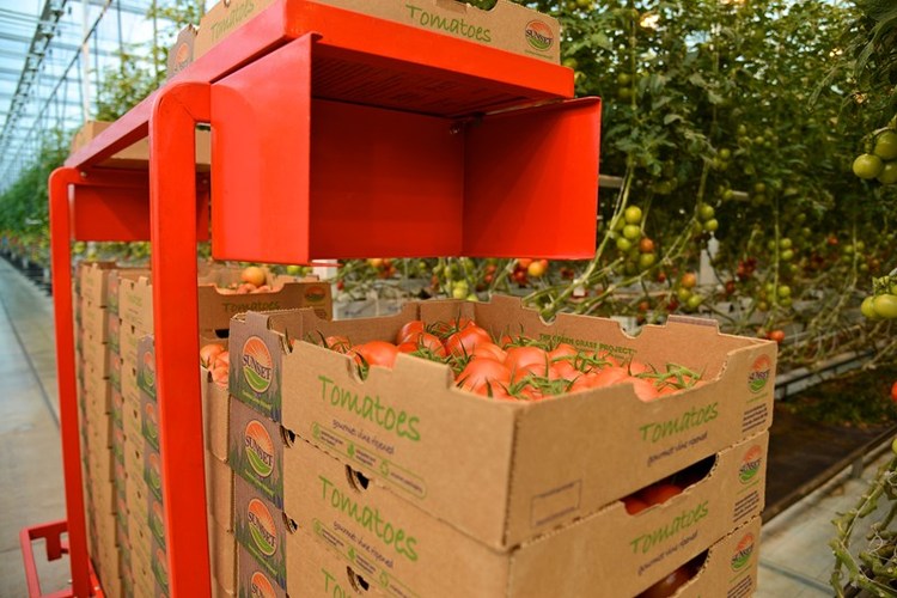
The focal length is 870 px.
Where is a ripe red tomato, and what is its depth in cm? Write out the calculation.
Location: (483, 376)
Edges: (457, 379), (510, 371)
Size in pixels = √((510 - 457)² + (379 - 371)²) = 54 px
Physical size ≈ 6.1 cm
Distance = focal length × physical size / size in pixels = 870 × 6.1 / 54 = 98.3 cm
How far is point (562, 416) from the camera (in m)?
0.724
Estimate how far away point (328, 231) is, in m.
1.149
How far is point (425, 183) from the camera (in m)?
1.258
